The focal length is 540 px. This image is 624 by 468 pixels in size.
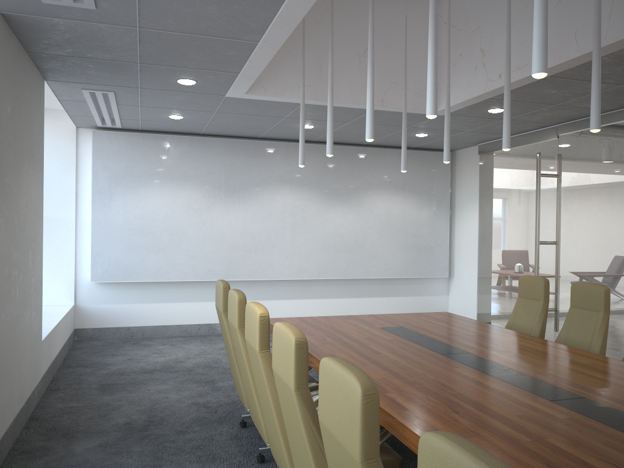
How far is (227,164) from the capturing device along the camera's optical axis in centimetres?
939

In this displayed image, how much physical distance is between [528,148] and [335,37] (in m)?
3.88

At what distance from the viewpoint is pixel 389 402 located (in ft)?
10.3

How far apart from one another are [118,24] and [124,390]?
4011 mm

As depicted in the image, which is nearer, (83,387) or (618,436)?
(618,436)

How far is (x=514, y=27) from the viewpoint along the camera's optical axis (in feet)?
18.9

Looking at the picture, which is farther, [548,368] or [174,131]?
[174,131]

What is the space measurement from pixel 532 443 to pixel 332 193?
25.1 feet

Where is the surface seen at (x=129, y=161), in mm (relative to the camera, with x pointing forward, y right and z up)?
(8906, -3008, 1200)

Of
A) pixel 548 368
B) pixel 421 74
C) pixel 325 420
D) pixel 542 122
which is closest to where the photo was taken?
pixel 325 420

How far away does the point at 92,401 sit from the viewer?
5.83 meters

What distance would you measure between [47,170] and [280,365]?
24.4ft

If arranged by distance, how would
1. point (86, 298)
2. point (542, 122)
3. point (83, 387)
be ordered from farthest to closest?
point (86, 298) > point (542, 122) > point (83, 387)

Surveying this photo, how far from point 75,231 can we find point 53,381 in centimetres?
304

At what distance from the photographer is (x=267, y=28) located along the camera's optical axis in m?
4.35

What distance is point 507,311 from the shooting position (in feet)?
30.1

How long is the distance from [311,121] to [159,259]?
3.45 metres

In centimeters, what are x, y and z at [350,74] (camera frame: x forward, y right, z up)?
(686, 49, 203)

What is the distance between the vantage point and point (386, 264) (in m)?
10.3

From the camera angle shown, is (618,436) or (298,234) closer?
(618,436)

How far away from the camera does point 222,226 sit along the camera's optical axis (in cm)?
938

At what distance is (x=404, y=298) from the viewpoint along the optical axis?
10674mm

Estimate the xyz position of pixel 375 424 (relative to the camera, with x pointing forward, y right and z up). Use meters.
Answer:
(1.76, 0.21, -0.62)
